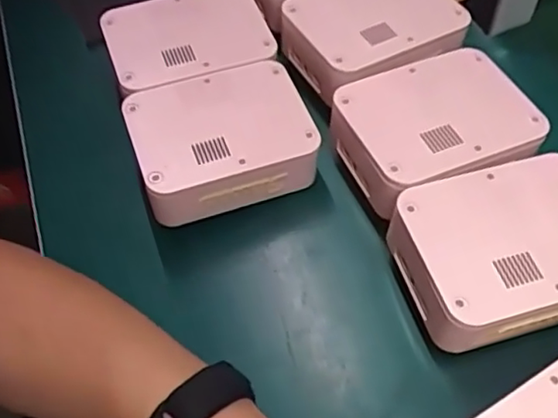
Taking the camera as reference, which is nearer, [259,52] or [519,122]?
[519,122]

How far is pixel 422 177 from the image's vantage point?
40.0 centimetres

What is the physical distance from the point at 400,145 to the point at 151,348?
205 millimetres

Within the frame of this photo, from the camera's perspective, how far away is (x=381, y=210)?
1.396 feet

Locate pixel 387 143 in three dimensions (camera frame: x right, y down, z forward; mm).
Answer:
(73, -44, 416)

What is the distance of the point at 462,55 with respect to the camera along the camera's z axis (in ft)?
1.534

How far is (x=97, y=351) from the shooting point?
36.3 centimetres

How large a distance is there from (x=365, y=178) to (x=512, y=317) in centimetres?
13.6

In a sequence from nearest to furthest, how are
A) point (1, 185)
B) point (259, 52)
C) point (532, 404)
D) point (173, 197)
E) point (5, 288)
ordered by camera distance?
point (532, 404), point (5, 288), point (173, 197), point (259, 52), point (1, 185)

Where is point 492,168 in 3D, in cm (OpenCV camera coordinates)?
(14.0, -2.6, 40.8)

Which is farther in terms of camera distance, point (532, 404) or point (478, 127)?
point (478, 127)

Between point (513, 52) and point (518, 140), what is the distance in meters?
0.150

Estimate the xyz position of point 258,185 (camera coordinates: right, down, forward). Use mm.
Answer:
(-14, -17, 441)

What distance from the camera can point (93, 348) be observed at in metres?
0.365

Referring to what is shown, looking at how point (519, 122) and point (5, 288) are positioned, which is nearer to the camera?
point (5, 288)

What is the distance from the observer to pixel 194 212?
44.0cm

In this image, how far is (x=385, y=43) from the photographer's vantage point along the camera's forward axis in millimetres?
469

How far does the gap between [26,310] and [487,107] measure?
1.078ft

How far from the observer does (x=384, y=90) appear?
1.472 feet

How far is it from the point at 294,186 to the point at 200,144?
7.7 centimetres

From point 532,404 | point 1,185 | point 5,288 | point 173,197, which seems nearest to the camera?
point 532,404

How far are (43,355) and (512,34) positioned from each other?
447 mm

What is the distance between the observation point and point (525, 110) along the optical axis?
1.422ft
